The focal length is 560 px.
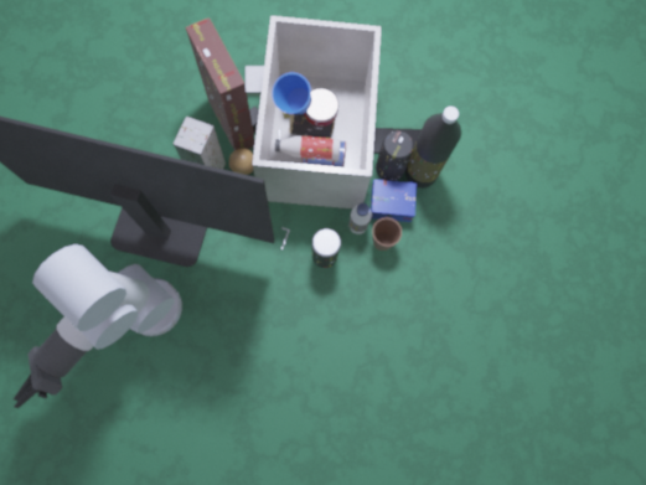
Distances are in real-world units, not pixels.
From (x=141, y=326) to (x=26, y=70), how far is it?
82.1cm

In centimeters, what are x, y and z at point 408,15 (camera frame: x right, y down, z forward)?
(24.4, -64.6, 161.2)

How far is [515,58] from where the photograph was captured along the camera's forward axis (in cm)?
158.4

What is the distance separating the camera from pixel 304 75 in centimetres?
153.8

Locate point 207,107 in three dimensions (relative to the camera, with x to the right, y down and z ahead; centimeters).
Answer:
(-30.7, -35.9, 150.9)

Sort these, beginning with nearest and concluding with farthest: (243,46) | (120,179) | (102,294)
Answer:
(102,294) → (120,179) → (243,46)

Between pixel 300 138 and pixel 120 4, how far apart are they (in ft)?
2.335

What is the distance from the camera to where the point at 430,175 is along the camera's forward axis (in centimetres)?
138.5

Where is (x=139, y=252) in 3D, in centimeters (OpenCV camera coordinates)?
(-44.9, 2.5, 138.2)

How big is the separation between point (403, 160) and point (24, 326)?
98.2 centimetres

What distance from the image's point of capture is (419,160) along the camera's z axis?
4.384 ft

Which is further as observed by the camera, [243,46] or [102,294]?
[243,46]

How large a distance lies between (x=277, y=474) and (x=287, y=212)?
626mm

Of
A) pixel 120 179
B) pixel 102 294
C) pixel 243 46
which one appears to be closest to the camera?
pixel 102 294

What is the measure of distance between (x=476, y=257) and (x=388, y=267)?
0.227 m

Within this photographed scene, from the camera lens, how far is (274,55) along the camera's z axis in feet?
4.510

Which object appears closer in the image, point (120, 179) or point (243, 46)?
point (120, 179)

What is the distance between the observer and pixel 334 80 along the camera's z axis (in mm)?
1542

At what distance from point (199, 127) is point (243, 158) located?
6.37 inches

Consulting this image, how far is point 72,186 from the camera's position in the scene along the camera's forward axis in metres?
1.243

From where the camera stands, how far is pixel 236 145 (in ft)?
4.690

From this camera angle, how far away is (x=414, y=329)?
136.1 cm
